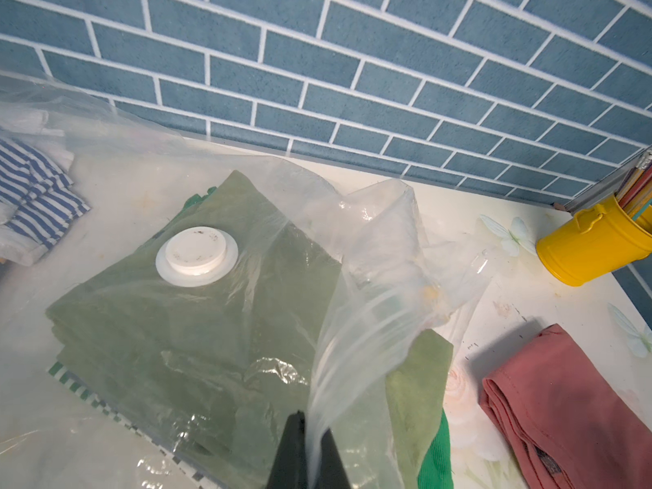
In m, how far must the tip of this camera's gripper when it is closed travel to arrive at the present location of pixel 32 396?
0.230

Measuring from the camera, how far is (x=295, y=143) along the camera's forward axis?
0.428 m

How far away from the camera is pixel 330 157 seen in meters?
0.459

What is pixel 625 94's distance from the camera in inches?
17.44

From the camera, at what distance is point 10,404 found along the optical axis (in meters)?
0.174

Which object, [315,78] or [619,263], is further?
[619,263]

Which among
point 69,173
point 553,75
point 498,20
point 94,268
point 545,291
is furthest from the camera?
point 545,291

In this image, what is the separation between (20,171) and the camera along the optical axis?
9.66 inches

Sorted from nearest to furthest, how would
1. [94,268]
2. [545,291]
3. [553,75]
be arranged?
[94,268] → [553,75] → [545,291]

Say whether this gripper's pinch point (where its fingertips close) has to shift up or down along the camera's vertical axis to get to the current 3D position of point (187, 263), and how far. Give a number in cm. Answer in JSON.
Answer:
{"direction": "up", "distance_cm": 4.0}

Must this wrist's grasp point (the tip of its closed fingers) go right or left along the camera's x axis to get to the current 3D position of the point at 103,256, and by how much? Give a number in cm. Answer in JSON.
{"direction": "left", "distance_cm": 20.3}

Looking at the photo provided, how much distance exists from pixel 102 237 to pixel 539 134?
631 millimetres

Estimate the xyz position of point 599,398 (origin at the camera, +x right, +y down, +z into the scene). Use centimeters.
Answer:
(29.9, 15.9, 32.2)

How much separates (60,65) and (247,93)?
0.214 m

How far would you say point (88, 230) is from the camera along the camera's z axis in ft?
0.822

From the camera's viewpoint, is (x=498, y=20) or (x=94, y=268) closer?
(x=94, y=268)

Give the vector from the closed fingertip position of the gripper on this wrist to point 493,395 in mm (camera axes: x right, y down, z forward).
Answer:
(176, 92, 195)

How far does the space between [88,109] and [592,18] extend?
2.037 feet

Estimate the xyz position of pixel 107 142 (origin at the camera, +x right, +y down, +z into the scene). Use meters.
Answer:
(-0.267, -0.117, 0.316)

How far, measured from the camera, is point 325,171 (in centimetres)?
43.1

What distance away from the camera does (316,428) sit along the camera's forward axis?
7.9cm

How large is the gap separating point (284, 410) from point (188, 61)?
1.194 ft

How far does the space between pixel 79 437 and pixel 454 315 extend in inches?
14.81

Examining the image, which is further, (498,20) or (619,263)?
(619,263)

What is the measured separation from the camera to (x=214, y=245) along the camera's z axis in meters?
0.189

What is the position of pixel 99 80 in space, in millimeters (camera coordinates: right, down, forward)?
(-278, -188, 318)

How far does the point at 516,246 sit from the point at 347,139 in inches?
12.90
